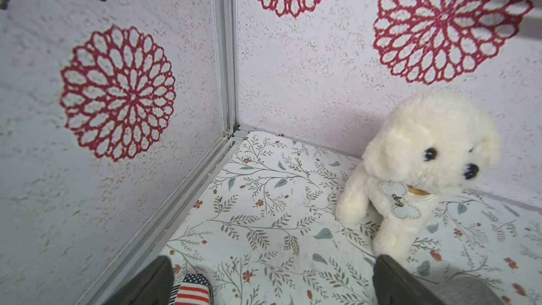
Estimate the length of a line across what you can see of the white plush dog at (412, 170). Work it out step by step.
True size ≈ 16.6 cm
Endpoints: (376, 210), (473, 104)
Apparent size = sqrt((473 - 376)^2 + (210 - 104)^2) = 144 px
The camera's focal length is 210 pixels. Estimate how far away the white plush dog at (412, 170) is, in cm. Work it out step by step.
Depth = focal length * true size / apparent size = 210 * 16.6 / 144 = 24.2 cm
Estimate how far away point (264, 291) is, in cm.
27.5
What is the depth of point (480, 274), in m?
0.309
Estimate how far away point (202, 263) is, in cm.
29.5
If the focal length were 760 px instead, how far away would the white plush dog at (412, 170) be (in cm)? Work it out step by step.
Depth = focal length * true size / apparent size = 760 * 16.6 / 144 = 87.6 cm
